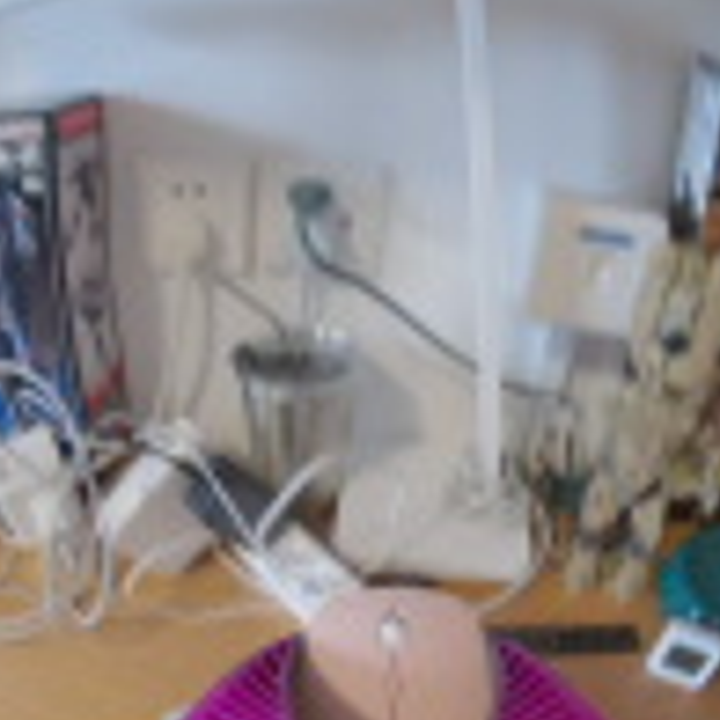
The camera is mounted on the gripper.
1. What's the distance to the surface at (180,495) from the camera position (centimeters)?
It's about 42 cm away.
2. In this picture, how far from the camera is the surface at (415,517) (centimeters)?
Its depth is about 49 cm.
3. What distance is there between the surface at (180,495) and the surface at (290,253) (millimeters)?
My estimate is 204 mm.
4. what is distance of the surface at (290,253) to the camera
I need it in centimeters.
50 cm from the camera.
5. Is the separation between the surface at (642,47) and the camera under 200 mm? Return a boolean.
false
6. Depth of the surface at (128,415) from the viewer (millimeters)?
I'd estimate 584 mm.
